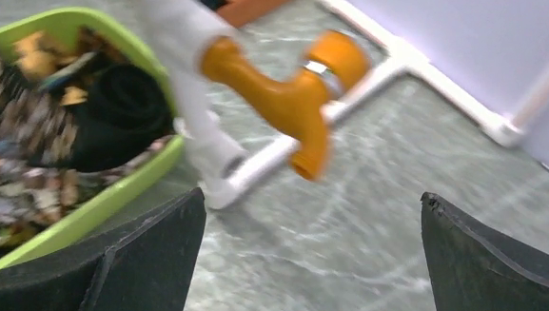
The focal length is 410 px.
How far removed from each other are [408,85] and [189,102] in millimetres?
414

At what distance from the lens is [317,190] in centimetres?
53.2

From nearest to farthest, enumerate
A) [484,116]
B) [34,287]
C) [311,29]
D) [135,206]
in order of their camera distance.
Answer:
[34,287] < [135,206] < [484,116] < [311,29]

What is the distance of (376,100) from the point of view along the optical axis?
1.999ft

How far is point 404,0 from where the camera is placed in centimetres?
59.2

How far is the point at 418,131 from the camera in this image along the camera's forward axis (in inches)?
22.94

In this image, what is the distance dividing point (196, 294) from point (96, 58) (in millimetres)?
330

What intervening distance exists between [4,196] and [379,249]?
41.6cm

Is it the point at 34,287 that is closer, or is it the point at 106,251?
the point at 34,287

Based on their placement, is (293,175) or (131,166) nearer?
(131,166)

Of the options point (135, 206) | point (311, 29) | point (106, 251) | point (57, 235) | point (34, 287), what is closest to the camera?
point (34, 287)

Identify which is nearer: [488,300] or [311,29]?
[488,300]

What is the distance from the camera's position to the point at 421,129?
1.917 feet

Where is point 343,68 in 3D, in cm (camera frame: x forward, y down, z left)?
(22.9, -4.9, -4.0)

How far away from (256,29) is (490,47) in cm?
35.8

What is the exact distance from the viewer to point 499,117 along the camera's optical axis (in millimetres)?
571

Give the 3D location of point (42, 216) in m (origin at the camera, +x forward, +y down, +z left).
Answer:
(0.469, 0.064, 0.243)

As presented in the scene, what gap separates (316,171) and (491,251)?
139 millimetres

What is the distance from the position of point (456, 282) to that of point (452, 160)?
0.50m

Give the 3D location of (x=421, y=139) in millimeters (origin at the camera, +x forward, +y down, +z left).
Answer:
(576, -23, -212)

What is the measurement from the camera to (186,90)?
31.2cm

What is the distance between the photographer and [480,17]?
1.679 feet

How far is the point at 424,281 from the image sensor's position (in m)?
0.47
